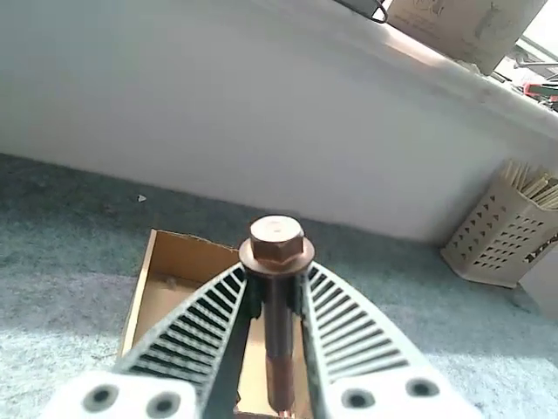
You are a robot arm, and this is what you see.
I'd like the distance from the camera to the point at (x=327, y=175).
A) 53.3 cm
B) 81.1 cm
A)

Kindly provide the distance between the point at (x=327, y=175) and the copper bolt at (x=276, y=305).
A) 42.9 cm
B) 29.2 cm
A)

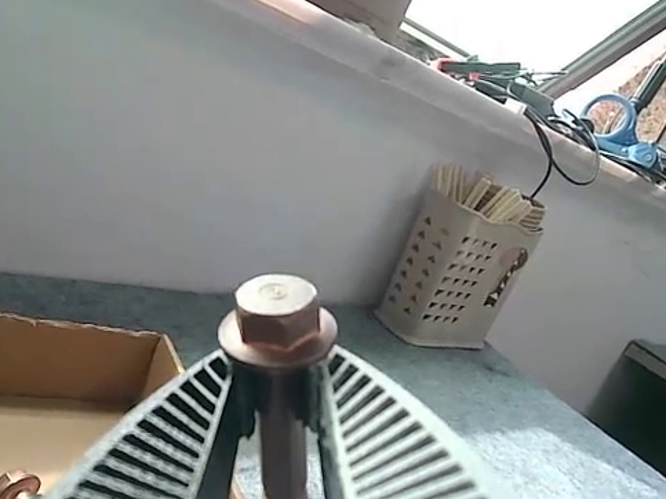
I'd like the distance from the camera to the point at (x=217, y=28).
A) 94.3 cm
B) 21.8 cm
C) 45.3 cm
C)

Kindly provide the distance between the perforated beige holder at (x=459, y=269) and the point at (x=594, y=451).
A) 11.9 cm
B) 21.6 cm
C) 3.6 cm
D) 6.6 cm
B)

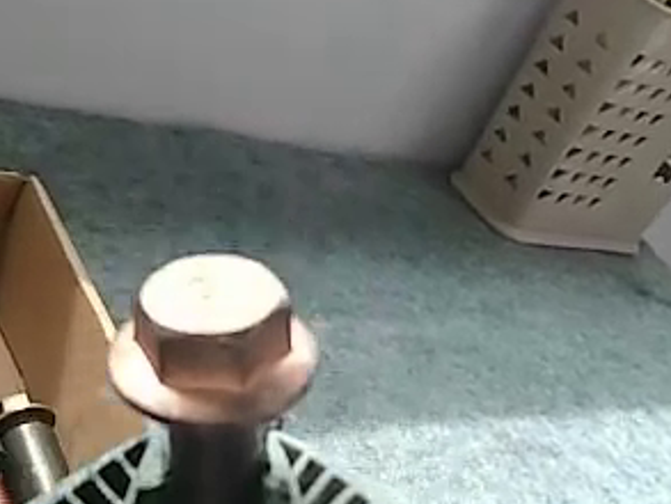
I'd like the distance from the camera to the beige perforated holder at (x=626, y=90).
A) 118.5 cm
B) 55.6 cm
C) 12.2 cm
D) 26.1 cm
B)

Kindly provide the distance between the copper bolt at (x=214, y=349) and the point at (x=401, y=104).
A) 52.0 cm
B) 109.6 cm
A)

